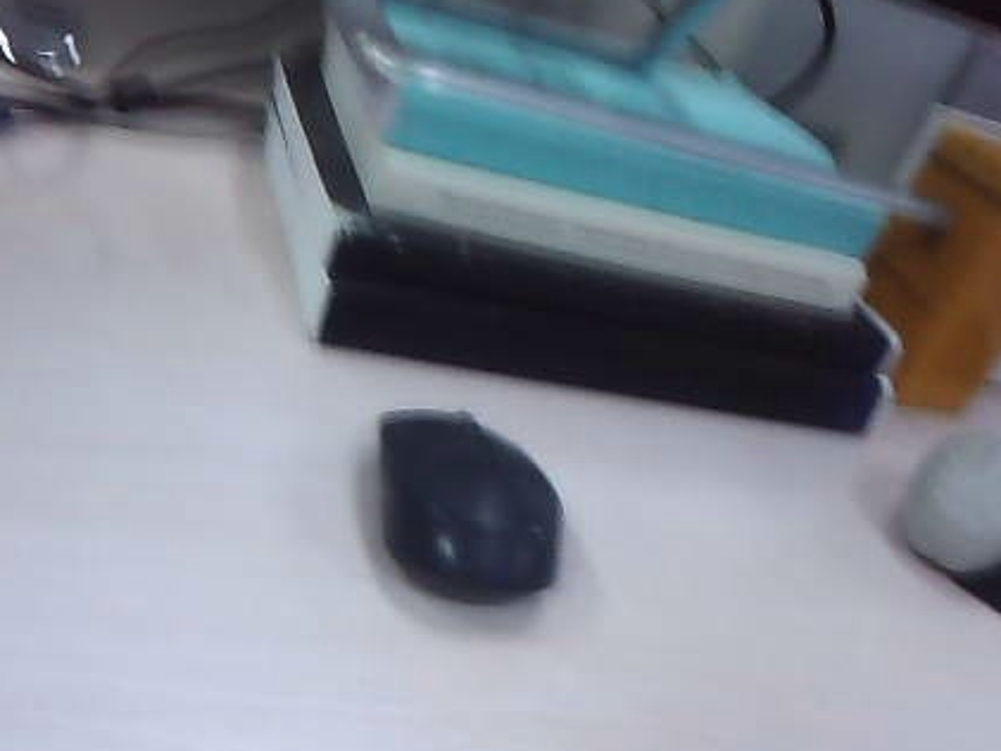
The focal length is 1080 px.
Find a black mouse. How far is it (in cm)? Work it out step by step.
Pixel: (467, 502)
Edge pixels: (379, 507), (562, 507)
Span in the image = 562 − 379 = 183 px
Actual span ≈ 6.1 cm
Distance from the camera = focal length × actual span / span in the image = 1080 × 6.1 / 183 = 36.0 cm
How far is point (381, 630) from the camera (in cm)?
32.8
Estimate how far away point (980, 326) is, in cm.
57.9
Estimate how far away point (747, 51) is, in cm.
69.6
